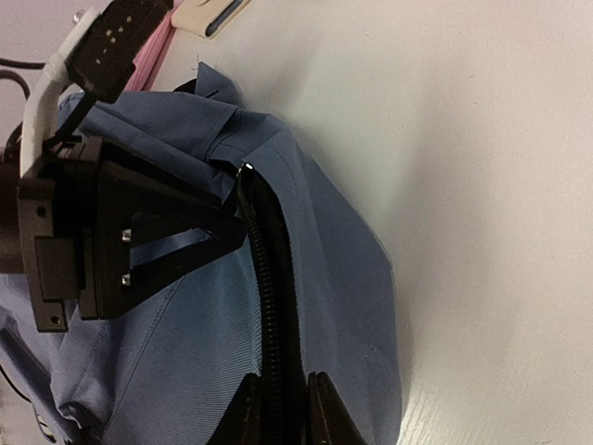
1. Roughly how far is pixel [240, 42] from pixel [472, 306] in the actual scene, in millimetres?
318
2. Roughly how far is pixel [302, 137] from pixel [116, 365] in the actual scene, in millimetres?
236
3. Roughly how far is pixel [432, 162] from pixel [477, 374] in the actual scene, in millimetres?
133
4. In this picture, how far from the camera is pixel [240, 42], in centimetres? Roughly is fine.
30
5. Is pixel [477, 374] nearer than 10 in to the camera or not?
yes
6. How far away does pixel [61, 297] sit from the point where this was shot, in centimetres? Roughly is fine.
10
